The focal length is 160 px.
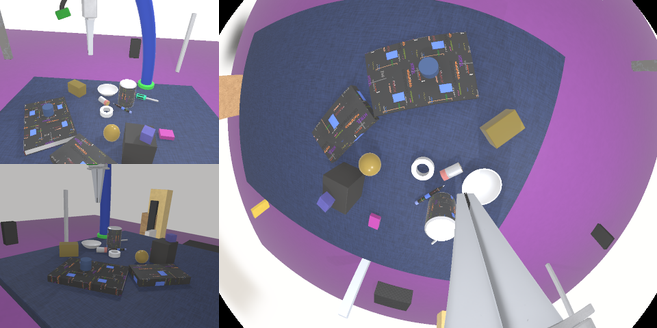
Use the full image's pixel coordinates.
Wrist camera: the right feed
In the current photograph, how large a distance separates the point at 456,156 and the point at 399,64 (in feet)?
0.824

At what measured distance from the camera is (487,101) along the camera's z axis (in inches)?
13.08

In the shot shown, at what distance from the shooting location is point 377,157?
35.7 centimetres

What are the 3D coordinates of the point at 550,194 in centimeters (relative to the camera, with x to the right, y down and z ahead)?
(103.3, 28.1, 118.9)

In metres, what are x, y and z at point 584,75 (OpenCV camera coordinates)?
(1.298, -0.787, 0.811)

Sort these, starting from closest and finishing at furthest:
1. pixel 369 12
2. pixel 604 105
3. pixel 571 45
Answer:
pixel 369 12 < pixel 571 45 < pixel 604 105

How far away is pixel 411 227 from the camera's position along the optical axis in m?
0.456

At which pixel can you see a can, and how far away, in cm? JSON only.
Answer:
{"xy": [441, 216], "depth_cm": 31.0}

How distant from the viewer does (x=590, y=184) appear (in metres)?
1.145

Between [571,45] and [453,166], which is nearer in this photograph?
[453,166]

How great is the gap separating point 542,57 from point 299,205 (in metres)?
0.982

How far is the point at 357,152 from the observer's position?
384 millimetres

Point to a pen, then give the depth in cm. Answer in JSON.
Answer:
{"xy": [428, 194], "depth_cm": 40.4}

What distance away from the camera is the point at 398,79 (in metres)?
0.301

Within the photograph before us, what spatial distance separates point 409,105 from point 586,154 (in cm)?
166.5

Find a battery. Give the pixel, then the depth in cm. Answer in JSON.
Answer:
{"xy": [451, 171], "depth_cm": 36.4}

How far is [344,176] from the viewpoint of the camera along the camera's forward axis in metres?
0.339

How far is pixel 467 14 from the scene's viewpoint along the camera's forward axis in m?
0.258

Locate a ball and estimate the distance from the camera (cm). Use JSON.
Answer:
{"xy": [369, 164], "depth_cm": 33.7}

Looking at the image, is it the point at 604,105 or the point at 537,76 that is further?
the point at 604,105

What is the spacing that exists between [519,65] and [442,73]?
195mm

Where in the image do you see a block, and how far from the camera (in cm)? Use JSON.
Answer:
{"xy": [502, 127], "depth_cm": 29.8}

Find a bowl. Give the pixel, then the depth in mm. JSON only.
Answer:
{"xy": [483, 185], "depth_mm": 396}
